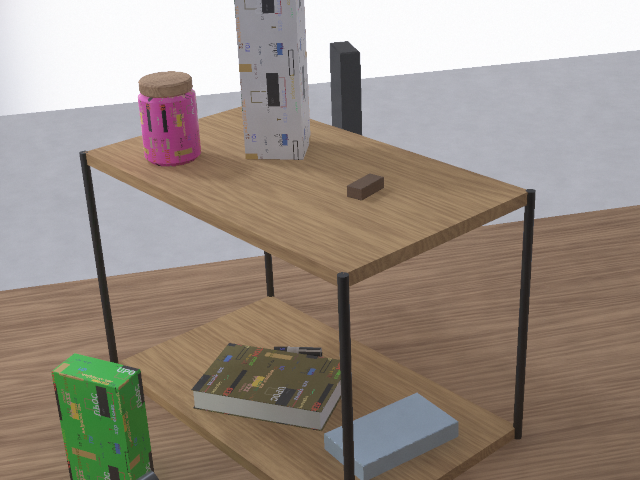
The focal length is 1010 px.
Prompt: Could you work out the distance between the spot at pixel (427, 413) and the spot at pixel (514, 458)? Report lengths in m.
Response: 0.11 meters.

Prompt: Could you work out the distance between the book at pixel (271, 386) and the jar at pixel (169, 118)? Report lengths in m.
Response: 0.36 meters.

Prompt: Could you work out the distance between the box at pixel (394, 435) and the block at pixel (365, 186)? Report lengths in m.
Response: 0.30 meters.

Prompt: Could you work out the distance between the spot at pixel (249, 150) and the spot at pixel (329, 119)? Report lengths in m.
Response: 3.81 meters.

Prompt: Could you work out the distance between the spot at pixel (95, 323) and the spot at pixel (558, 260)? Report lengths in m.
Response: 0.74 meters.

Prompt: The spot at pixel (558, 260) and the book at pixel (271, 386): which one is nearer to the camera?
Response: The book at pixel (271, 386).

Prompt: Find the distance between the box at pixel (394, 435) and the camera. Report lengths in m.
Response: 1.18 meters.

